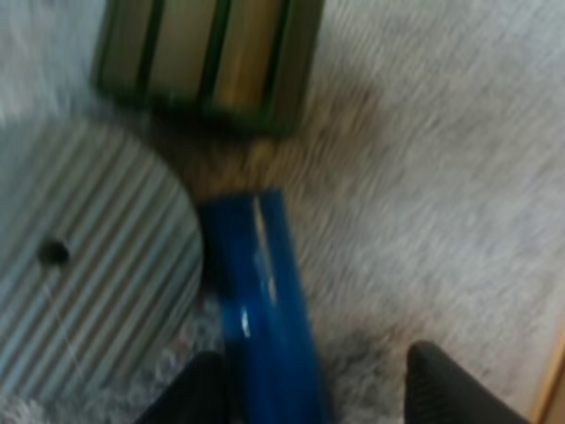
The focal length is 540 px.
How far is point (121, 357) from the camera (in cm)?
8.2
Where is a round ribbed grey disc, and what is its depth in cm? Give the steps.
Pixel: (101, 243)
Edges: (101, 125), (101, 386)
Span in the image = 386 - 125 = 261 px
Real span ≈ 3.8 cm
Depth = focal length × real span / span in the image = 540 × 3.8 / 261 = 7.9 cm
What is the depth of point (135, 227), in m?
0.08
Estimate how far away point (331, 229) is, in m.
0.12
